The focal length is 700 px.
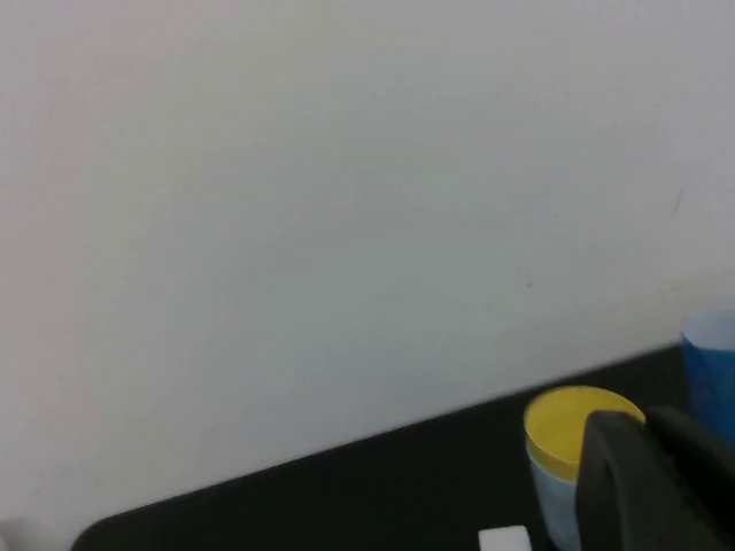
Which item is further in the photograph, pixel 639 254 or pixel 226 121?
pixel 639 254

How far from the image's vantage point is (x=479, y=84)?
1.797 ft

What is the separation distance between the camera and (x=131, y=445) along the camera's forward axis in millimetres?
615

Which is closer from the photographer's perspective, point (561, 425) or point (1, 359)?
point (561, 425)

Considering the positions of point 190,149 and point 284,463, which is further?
point 284,463

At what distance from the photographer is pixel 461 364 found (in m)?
0.668

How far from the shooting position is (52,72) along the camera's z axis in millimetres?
469

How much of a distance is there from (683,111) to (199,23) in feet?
1.339

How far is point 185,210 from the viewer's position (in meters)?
0.534

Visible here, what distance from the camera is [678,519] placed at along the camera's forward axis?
0.266ft

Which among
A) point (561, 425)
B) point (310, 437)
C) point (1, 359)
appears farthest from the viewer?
point (310, 437)

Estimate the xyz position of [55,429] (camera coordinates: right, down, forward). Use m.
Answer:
(-0.263, 0.124, 0.590)

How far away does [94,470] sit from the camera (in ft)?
2.023

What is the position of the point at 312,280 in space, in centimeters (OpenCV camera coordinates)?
(-4.8, -0.1, 58.8)

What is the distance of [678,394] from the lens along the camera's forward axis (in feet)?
2.173

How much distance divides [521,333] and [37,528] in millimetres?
476

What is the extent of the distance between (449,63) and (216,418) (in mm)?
361

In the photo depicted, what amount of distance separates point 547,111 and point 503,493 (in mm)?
319

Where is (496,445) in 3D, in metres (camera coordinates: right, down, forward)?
(0.116, 0.151, 0.643)

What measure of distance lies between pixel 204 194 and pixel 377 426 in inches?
11.18

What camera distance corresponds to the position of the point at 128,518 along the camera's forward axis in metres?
0.641

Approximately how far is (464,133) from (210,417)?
32.9cm

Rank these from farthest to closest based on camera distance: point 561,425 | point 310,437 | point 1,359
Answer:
1. point 310,437
2. point 1,359
3. point 561,425
